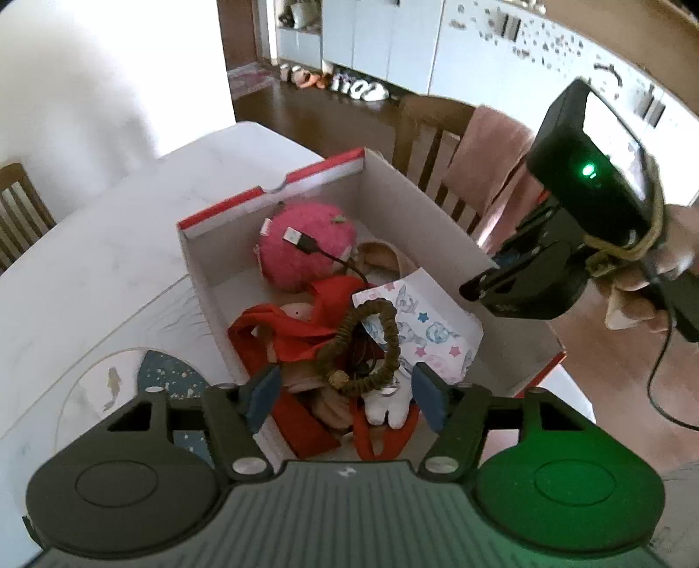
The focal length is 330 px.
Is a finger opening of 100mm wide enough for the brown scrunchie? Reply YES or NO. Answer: YES
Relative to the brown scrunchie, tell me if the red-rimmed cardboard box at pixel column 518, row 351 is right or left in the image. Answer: right
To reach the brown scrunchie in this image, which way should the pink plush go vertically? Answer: down
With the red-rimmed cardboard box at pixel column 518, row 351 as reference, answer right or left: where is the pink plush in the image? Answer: left
